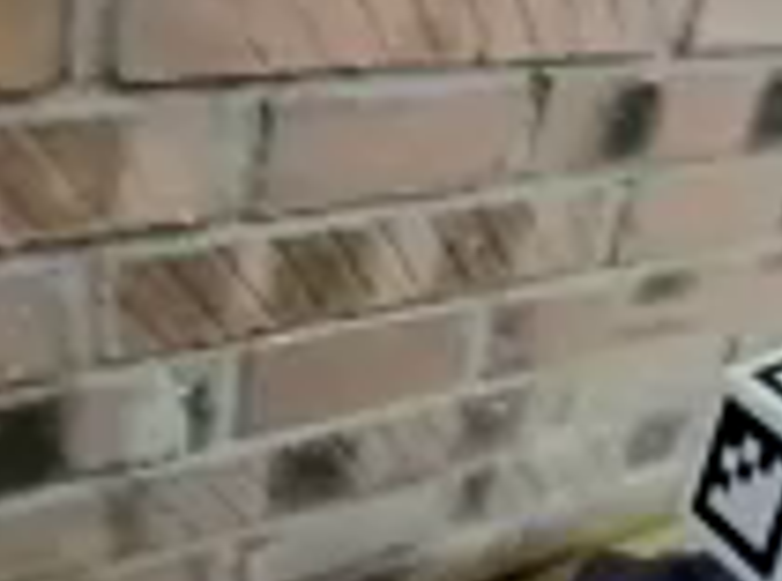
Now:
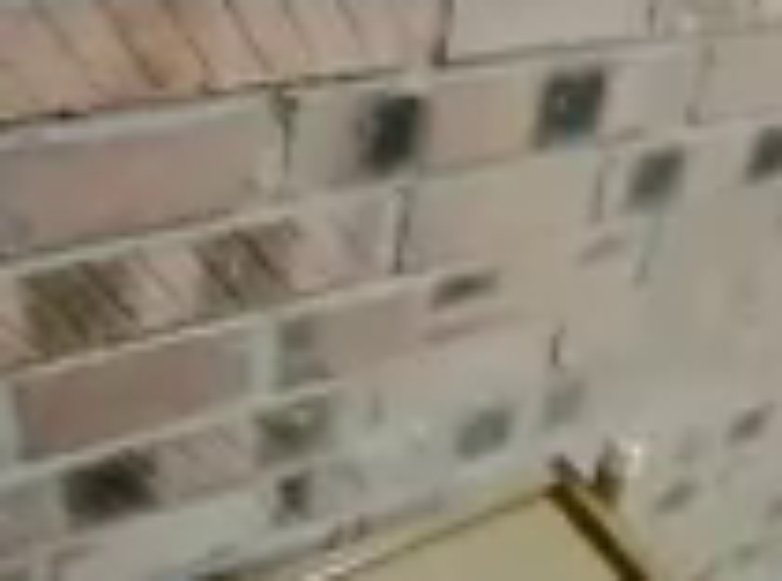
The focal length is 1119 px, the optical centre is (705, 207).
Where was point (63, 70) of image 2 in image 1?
[354, 25]
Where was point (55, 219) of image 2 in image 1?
[317, 181]
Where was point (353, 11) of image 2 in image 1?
out of view
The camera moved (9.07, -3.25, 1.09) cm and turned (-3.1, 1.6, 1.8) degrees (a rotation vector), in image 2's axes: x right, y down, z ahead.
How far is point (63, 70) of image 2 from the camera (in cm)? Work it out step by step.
Same point in image 1: (354, 25)
Lens distortion: too large to triangulate
Depth by eye ≈ 36.5 cm
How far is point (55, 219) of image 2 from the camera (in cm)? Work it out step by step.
Same point in image 1: (317, 181)
Lens distortion: too large to triangulate
Depth by eye ≈ 39.8 cm
